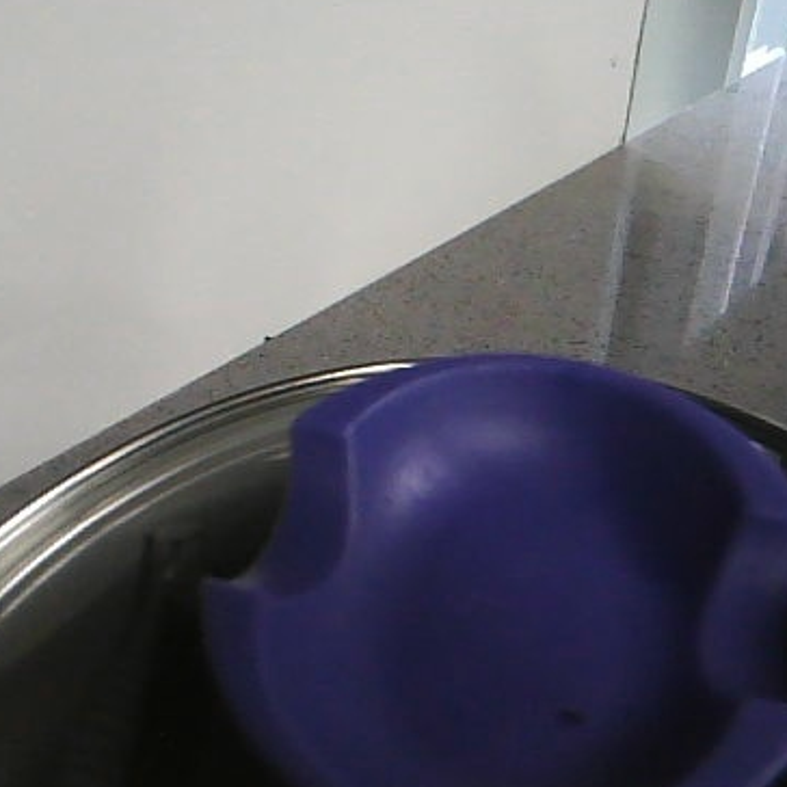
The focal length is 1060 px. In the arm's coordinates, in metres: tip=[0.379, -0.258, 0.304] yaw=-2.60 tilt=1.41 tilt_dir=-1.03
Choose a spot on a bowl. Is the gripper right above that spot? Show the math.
Bowl: at (500, 643)
Where the gripper would land: (486, 612)
Gap right in the image: about 0.000 m
Gap up in the image: about -0.013 m
Image right, in the arm's axes = (cos(yaw), sin(yaw)) = (cos(-2.60), sin(-2.60)) = (-0.857, -0.516)
Image up, in the arm's axes = (-sin(yaw), cos(yaw)) = (0.516, -0.857)
Move = gap right * image right + gap up * image up = 0.000 * (-0.857, -0.516) + (-0.013) * (0.516, -0.857) = (-0.007, 0.011) m
New position = tip + move = (0.379, -0.258) + (-0.007, 0.011) = (0.372, -0.247) m
Length of the move = sqrt((-0.007)^2 + 0.011^2) = 0.013 m
Lined up (within 0.02 m)? 0.013 < 0.02, so yes
